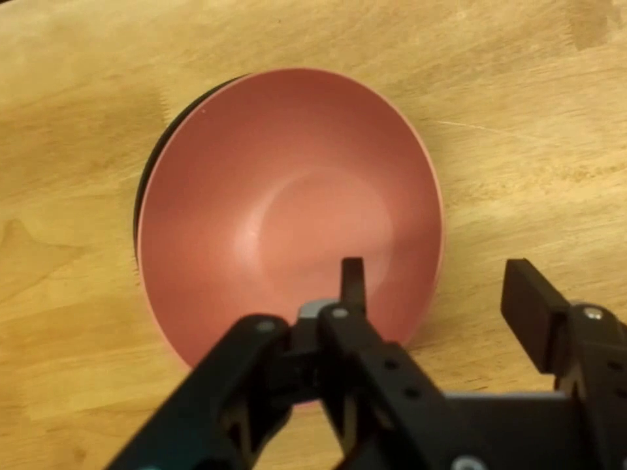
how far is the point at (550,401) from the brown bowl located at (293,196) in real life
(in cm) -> roughly 24.3cm
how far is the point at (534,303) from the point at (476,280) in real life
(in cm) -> roughly 16.7cm
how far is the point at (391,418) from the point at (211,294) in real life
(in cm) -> roughly 23.9cm
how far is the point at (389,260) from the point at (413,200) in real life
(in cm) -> roughly 4.6cm
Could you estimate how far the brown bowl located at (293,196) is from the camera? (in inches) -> roughly 12.6in
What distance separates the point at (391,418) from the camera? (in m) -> roughly 0.080m
